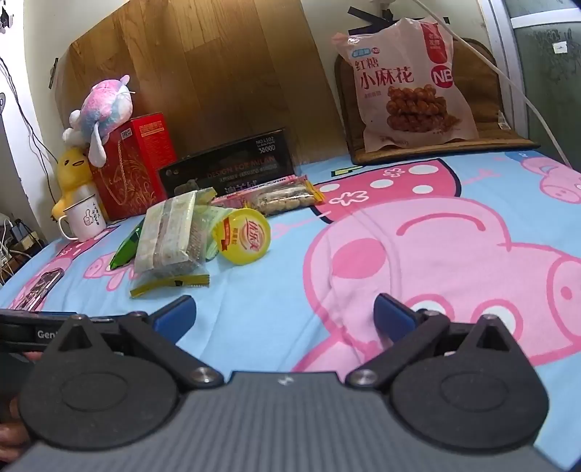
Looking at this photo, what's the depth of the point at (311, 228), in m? About 0.255 m from the camera.
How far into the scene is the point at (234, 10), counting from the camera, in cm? About 40.6 cm from the camera.
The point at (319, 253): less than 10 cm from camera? Nope
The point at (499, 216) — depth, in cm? Around 17.9 cm.
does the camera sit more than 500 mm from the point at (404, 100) Nope
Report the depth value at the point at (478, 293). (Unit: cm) Depth: 12.7 cm.
